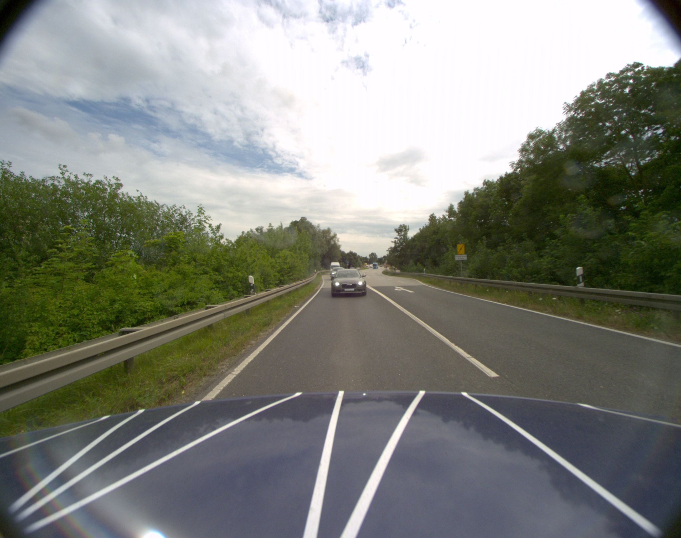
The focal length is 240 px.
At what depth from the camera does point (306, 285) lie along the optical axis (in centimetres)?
1875

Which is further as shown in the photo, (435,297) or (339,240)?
(339,240)

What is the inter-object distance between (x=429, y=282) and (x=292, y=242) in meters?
20.8

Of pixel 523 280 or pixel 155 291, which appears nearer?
pixel 155 291

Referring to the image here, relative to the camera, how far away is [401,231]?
52.7 metres

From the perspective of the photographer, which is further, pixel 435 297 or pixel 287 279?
pixel 287 279

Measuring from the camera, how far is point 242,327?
6009 millimetres

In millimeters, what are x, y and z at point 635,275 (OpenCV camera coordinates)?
(8813, 116, 7169)

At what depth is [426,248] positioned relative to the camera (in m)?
52.6

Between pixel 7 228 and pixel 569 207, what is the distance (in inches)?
939

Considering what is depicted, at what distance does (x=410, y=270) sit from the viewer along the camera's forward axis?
42087mm

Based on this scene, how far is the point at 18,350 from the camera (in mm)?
3626

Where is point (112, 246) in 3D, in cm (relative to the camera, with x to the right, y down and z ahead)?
(-953, -107, 992)

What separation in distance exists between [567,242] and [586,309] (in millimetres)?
4279

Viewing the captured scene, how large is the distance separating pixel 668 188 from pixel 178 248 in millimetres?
22374

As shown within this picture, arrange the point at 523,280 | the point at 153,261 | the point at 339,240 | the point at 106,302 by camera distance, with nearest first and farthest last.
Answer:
the point at 106,302 → the point at 153,261 → the point at 523,280 → the point at 339,240

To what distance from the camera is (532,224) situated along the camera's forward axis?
1781cm

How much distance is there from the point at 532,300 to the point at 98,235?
1655 centimetres

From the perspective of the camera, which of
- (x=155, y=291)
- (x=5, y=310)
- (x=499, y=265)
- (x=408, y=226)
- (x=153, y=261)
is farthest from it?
(x=408, y=226)

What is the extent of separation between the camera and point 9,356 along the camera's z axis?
11.6 ft

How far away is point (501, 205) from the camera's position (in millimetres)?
24902

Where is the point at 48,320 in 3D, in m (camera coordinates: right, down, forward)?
(-4.62, 0.77, 3.77)

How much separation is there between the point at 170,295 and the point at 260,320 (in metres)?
2.70
